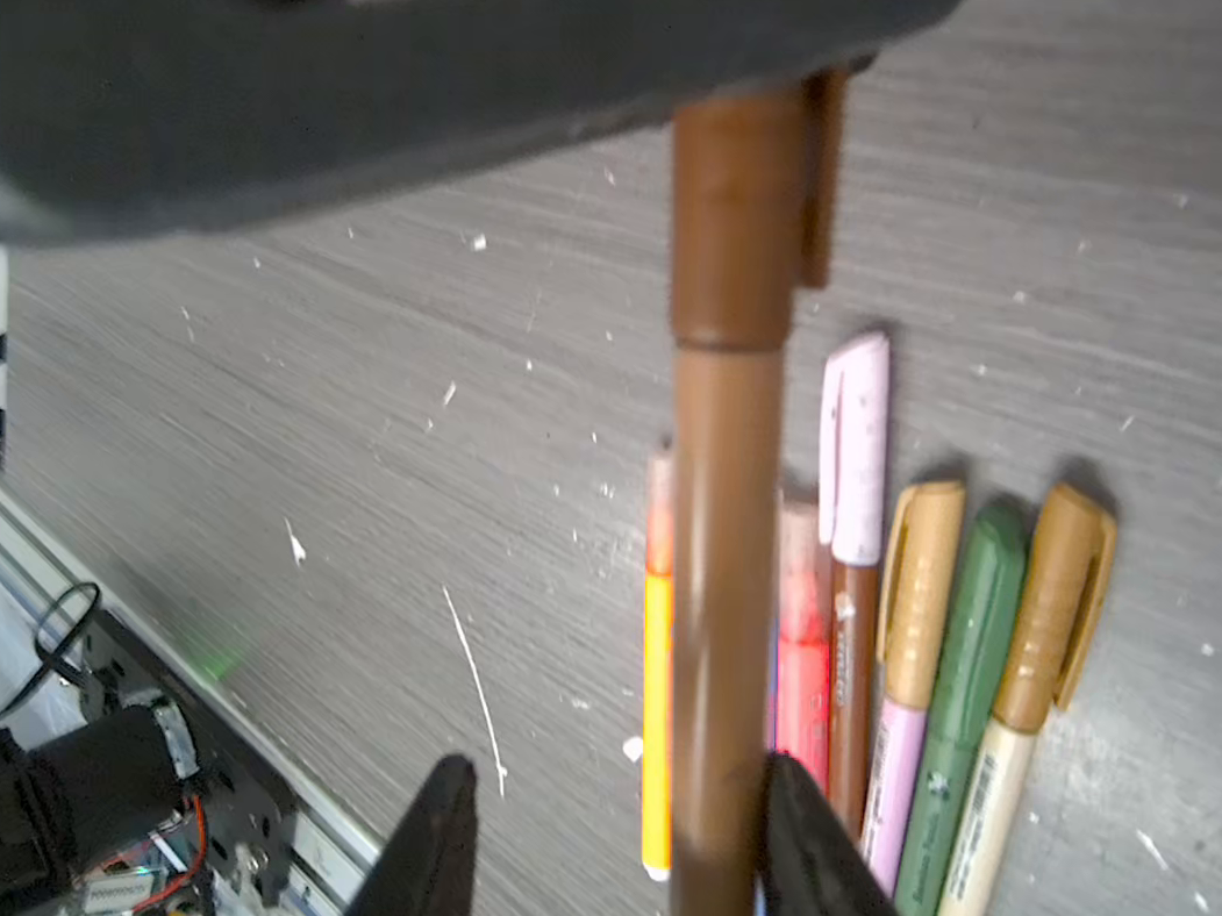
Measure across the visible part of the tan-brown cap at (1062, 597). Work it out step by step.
Actual size ~ 5.8 cm
Opposite edges: (1031, 733), (1085, 498)
Size in the image = sqrt((1085 - 1031)**2 + (733 - 498)**2) = 241 px
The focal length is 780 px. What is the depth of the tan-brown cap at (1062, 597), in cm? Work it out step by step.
Depth = focal length * actual size / size in the image = 780 * 5.8 / 241 = 18.8 cm
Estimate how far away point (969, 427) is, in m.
0.206
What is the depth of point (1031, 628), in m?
0.192
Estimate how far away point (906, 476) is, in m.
0.216
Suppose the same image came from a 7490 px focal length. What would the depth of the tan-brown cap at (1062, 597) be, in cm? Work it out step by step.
Depth = focal length * actual size / size in the image = 7490 * 5.8 / 241 = 180.3 cm
